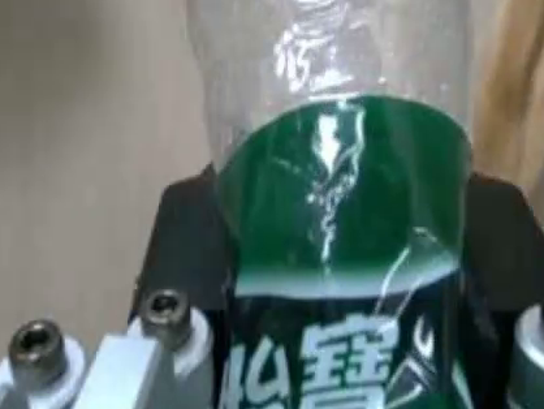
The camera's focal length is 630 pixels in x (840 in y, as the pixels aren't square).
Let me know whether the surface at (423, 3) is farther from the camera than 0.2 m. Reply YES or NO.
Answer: NO.
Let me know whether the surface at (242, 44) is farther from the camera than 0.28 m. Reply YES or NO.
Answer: NO.
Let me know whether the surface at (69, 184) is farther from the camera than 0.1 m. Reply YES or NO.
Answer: YES.
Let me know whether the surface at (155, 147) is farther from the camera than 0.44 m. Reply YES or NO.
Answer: NO.
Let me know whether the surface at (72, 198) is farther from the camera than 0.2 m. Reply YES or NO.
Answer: YES.
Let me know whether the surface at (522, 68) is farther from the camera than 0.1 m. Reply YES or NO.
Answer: YES.
